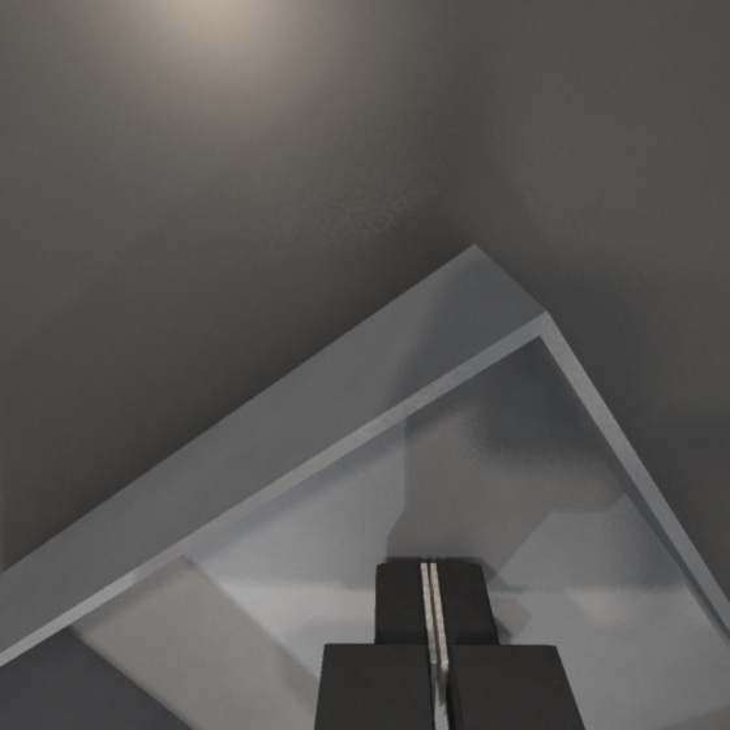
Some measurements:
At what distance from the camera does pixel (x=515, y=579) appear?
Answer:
14.0 cm
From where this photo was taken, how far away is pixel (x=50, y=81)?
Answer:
10.1 cm
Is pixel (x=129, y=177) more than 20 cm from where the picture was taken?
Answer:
no
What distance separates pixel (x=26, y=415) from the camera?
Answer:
13.1 cm
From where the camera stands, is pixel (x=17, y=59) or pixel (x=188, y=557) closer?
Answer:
pixel (x=17, y=59)
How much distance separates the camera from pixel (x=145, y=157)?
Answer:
10.5 cm
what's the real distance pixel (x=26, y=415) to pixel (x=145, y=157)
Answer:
7.8 cm
